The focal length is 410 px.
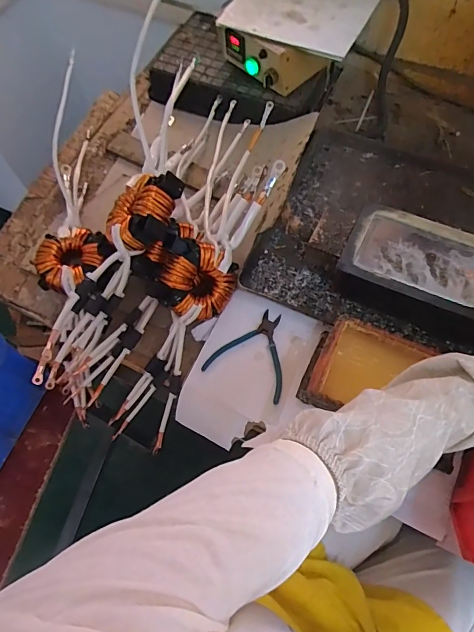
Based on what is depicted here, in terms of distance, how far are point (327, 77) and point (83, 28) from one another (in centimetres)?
94.9

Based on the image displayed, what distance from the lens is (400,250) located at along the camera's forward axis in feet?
2.001

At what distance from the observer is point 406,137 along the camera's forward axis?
0.835m

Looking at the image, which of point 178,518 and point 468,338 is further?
point 468,338

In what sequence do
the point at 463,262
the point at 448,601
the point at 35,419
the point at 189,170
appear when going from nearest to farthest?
the point at 448,601 < the point at 463,262 < the point at 35,419 < the point at 189,170

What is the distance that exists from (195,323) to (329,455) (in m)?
0.410

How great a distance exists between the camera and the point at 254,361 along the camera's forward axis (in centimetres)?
64.1

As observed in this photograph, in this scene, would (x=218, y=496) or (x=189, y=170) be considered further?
(x=189, y=170)

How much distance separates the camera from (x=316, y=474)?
0.271 meters

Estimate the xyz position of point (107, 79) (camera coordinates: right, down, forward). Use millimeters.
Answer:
(-449, -819, 1479)

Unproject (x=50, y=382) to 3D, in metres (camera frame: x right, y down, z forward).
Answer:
(-0.260, 0.093, 0.573)

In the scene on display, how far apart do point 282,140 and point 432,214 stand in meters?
0.307

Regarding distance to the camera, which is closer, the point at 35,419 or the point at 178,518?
the point at 178,518

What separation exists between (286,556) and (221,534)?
0.184 ft

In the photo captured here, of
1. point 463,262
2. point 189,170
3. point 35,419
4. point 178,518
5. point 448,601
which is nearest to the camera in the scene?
point 178,518

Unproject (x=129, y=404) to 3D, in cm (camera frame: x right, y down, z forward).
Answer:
(-17.2, 14.2, 65.3)

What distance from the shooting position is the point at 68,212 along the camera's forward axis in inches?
30.34

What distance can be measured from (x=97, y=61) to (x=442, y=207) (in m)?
1.300

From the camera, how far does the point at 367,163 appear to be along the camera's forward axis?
2.623ft

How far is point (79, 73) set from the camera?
1394mm

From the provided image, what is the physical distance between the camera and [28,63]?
1.318 metres

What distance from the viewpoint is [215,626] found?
20.0cm

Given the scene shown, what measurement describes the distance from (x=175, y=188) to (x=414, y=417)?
46.5cm
